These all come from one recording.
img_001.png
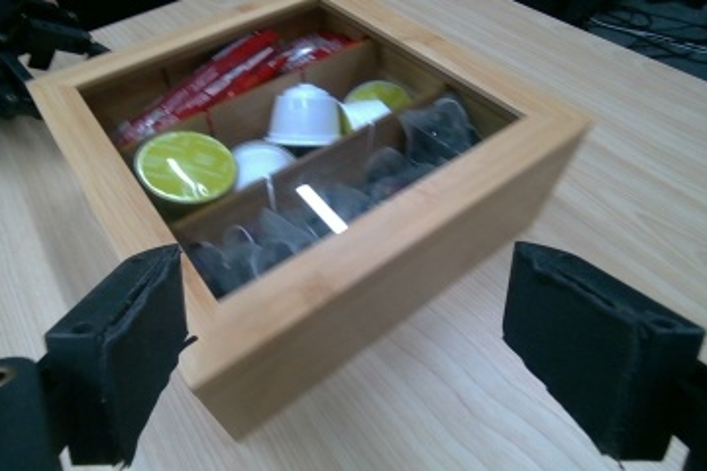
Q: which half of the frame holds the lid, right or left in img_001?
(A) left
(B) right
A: A
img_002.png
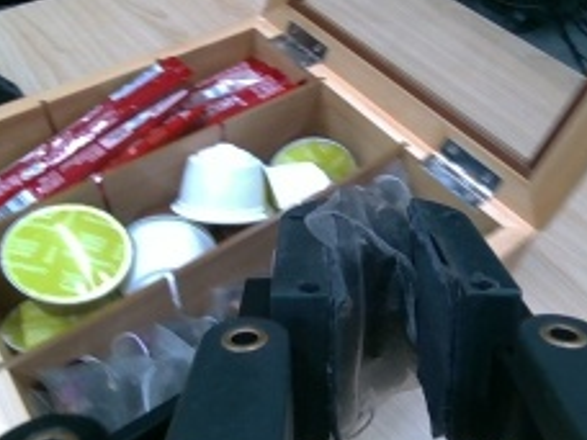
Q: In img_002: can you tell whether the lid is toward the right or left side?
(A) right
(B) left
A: B
